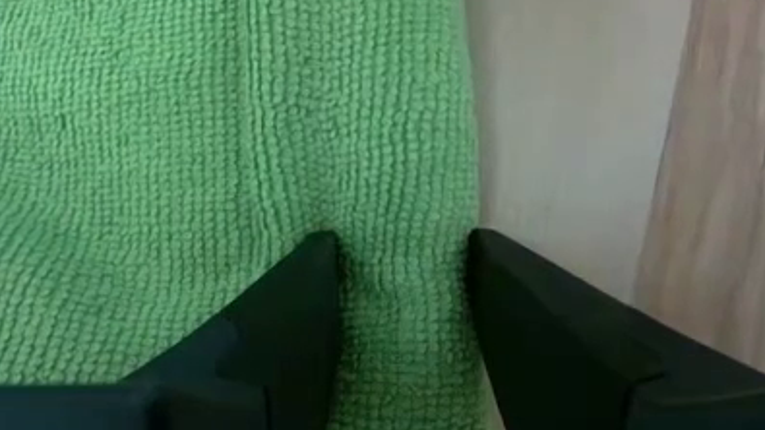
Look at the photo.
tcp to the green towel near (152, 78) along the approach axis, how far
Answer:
16 mm.
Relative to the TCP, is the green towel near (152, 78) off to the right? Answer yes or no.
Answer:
No.
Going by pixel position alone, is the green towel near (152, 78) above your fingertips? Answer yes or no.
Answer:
Yes.
